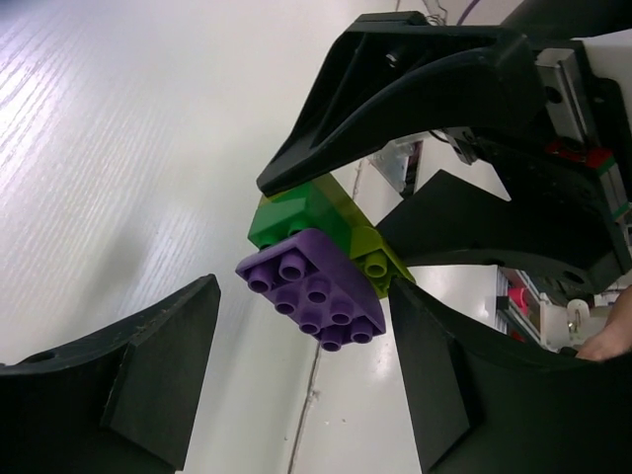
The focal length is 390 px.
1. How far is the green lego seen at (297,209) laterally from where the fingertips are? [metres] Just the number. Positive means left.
0.002
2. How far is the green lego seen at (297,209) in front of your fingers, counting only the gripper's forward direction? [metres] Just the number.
0.025
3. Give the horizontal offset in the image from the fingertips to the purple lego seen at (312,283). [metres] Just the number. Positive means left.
-0.004
